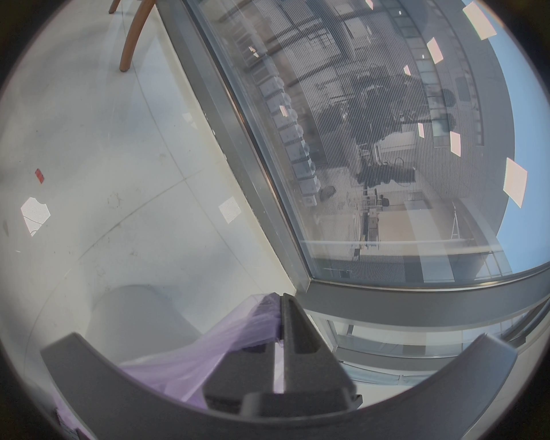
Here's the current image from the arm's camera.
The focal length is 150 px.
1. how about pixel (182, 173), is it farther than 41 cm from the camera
no
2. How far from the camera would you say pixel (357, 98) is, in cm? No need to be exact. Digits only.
26
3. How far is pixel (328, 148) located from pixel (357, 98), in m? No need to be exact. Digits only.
0.15
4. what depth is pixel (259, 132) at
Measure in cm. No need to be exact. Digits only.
44
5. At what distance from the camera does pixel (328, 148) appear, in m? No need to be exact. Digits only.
0.37
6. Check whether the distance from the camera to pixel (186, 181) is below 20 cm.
no
